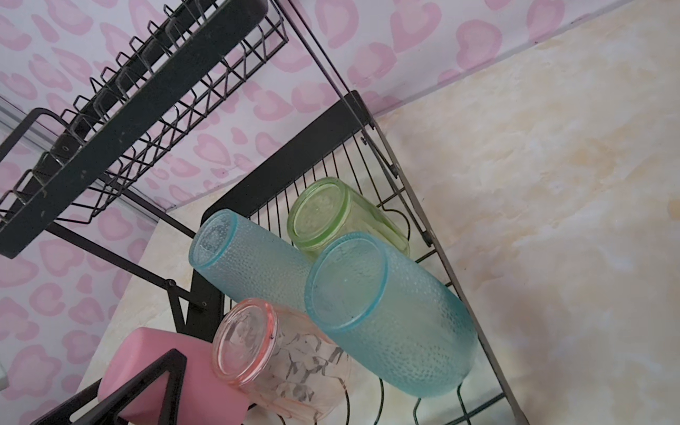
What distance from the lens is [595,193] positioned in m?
0.281

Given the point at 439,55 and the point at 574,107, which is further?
the point at 439,55

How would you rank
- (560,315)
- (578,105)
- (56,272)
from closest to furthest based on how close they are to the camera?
(560,315) < (578,105) < (56,272)

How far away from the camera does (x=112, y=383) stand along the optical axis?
0.276 meters

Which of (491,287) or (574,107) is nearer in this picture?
(491,287)

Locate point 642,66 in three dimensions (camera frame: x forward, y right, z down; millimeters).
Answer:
(319, 274, -121)

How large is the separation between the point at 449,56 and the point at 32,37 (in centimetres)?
63.4

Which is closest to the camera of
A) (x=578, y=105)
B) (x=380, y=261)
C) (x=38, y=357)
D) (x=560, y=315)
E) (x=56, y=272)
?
(x=380, y=261)

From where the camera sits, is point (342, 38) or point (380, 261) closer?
point (380, 261)

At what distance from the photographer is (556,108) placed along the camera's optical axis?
35.0 cm

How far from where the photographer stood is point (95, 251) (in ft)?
1.147

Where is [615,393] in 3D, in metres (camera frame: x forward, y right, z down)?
(0.203, 0.173, 0.105)

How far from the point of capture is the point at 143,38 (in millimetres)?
563

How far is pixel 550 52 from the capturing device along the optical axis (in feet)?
1.304

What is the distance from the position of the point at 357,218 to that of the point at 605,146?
0.730 feet

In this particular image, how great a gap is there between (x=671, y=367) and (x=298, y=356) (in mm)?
241

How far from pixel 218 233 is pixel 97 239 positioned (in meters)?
0.648

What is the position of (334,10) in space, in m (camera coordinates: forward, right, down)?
(0.477, -0.005, -0.237)

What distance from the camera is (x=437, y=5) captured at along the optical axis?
0.447 meters

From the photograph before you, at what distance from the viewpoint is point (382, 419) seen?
0.849 feet

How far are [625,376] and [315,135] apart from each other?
0.408m

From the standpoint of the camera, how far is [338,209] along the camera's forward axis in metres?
0.277

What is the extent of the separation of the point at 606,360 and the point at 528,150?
7.60 inches
